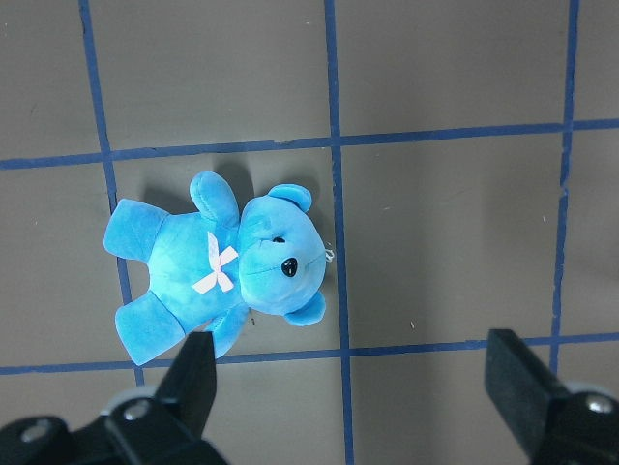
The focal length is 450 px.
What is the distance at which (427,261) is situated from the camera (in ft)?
1.576

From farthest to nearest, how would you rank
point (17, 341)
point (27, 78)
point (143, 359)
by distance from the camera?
point (17, 341), point (27, 78), point (143, 359)

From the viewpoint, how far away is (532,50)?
0.450m

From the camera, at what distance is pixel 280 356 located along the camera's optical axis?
1.623 ft

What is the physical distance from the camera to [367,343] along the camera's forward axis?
1.617 feet

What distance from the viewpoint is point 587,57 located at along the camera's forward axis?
451 millimetres

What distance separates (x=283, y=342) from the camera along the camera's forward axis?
492 mm

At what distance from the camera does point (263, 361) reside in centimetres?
49.5

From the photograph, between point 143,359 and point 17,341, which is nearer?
point 143,359

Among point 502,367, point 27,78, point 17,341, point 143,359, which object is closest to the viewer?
point 502,367

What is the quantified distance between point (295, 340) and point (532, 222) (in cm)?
28.4

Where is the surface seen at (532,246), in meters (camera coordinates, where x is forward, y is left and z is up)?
(0.478, -0.234, -0.016)

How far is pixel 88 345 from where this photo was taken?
0.494 metres

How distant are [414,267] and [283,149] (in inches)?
7.37

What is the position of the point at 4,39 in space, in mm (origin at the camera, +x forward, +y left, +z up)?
(449, 313, 194)

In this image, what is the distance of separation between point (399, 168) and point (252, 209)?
0.160 m

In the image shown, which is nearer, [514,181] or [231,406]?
[514,181]

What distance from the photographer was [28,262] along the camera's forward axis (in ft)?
1.577

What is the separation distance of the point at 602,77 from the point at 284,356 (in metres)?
0.441

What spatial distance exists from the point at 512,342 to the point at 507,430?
0.452 metres

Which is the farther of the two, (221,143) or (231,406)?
(231,406)

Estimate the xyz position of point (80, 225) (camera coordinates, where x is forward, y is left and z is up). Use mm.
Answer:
(475, 247, 7)

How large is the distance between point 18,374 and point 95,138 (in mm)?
279
